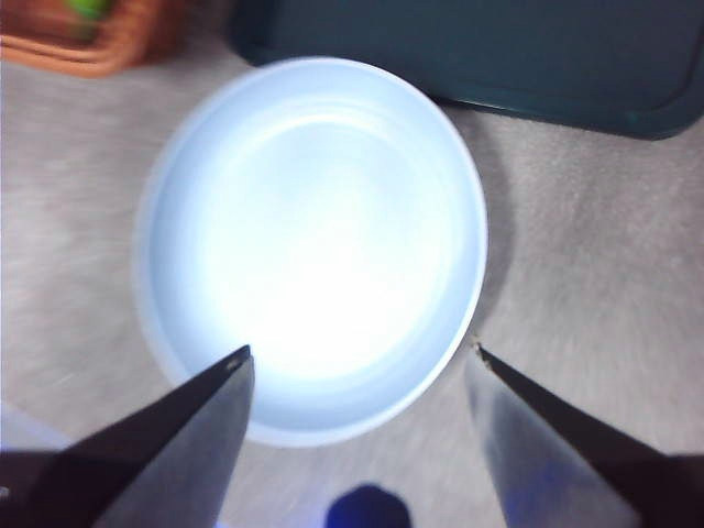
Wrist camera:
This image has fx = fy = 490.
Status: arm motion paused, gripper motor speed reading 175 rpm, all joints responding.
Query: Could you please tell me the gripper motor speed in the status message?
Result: 175 rpm
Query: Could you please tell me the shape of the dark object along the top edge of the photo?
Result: The part in view looks like a rectangle with rounded corners.
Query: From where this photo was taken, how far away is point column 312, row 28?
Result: 293 millimetres
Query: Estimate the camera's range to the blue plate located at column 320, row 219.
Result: 282 millimetres
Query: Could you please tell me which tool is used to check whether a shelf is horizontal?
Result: A spirit level
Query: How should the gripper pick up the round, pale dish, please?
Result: Grip it gently by the rim and keep it level while lifting.
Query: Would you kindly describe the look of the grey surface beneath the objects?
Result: Mottled grey, with blurry light patches
